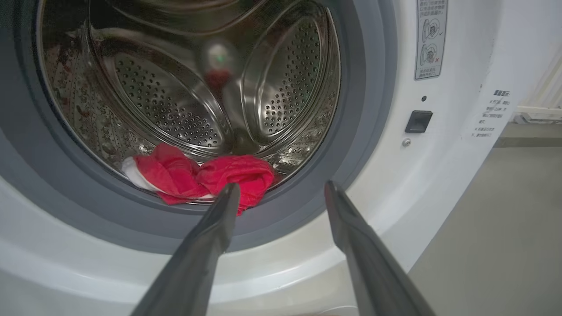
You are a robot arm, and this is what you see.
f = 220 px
Input: Could you estimate how far the point at (248, 217) is from the camera?
Output: 0.260m
Input: Quick one: how much further out is the point at (339, 170) than the point at (416, 25)?
Output: 0.060m
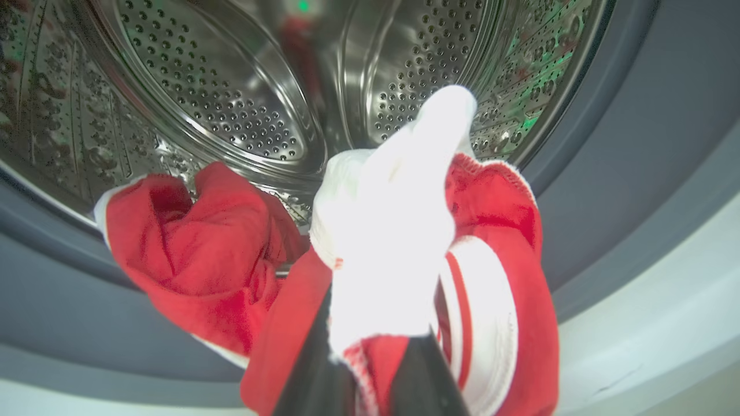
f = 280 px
Input: Could you estimate how far the point at (138, 386) is from the camera?
Output: 0.139m
